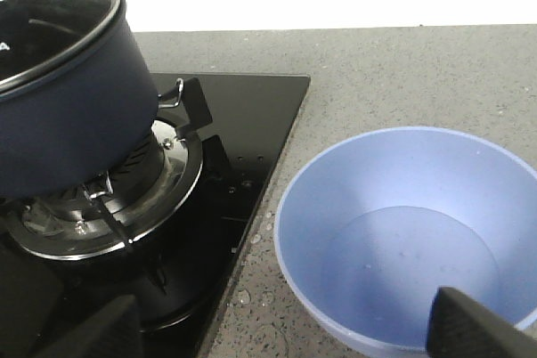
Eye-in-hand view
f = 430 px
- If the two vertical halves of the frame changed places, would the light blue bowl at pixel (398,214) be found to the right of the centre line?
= no
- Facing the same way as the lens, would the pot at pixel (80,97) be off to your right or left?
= left
